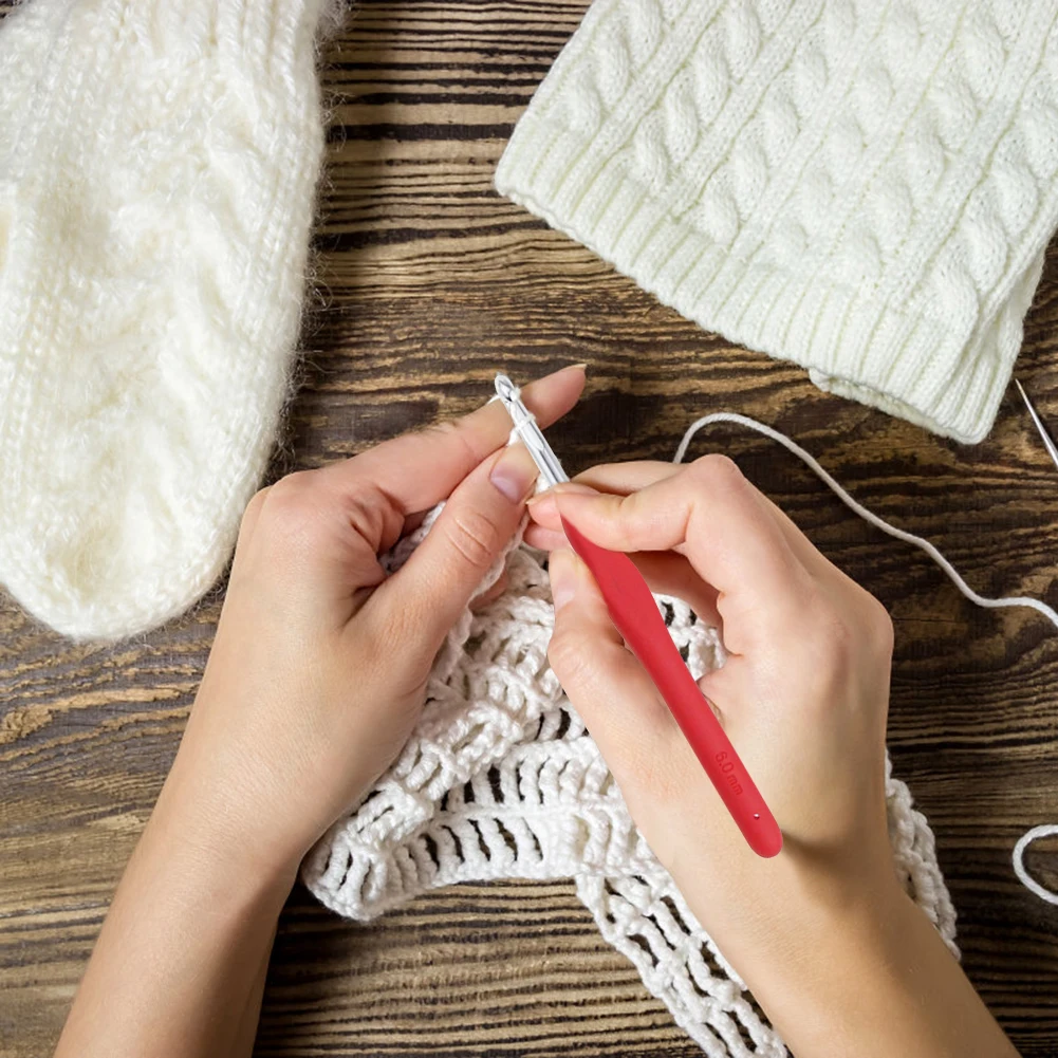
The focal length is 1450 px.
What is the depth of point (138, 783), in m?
0.468
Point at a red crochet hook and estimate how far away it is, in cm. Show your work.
Location: (657, 650)
Edge pixels: (496, 378), (776, 853)
Apparent size = √((776 − 496)² + (853 − 378)²) = 551 px
Actual size ≈ 14.5 cm
Depth = focal length × actual size / apparent size = 1450 × 14.5 / 551 = 38.2 cm
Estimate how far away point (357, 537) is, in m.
0.421
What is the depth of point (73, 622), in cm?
46.1
